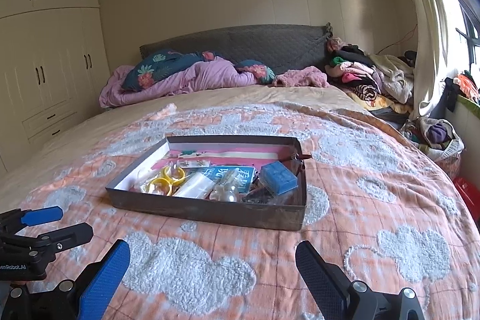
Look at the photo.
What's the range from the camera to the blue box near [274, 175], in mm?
Approximately 240 millimetres.
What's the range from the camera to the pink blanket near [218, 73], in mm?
Approximately 1404 millimetres.
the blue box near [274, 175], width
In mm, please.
Just about 44 millimetres.
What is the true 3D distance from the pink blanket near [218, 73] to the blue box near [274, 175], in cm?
My estimate is 143.5 centimetres.
